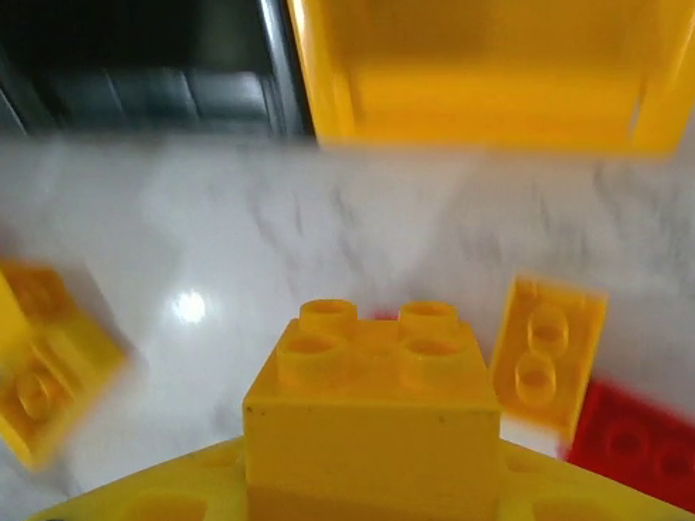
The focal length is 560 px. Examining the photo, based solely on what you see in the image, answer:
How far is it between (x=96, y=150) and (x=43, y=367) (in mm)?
99

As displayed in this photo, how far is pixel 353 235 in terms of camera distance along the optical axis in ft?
0.74

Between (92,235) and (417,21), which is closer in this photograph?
(417,21)

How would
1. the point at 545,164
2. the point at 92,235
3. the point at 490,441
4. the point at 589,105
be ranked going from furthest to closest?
the point at 92,235 → the point at 545,164 → the point at 589,105 → the point at 490,441

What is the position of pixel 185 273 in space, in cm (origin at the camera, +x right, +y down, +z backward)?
(-7.0, 0.5, -24.3)

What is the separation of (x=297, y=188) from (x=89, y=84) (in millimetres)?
87

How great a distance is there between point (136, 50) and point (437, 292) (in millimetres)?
170

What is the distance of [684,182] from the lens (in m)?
0.20

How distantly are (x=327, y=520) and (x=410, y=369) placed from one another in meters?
0.02

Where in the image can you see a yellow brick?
(376, 404)

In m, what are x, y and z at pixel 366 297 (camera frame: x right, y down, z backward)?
(0.008, 0.015, -0.223)

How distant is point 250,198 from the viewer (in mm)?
238

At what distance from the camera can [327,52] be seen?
174mm

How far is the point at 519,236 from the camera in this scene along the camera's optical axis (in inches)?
8.27

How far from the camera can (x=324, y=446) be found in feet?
0.23

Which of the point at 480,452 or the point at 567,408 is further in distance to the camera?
the point at 567,408

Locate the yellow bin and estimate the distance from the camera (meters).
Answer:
[510,37], 0.212 meters

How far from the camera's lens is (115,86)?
209 millimetres

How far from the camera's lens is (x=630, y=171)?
202mm
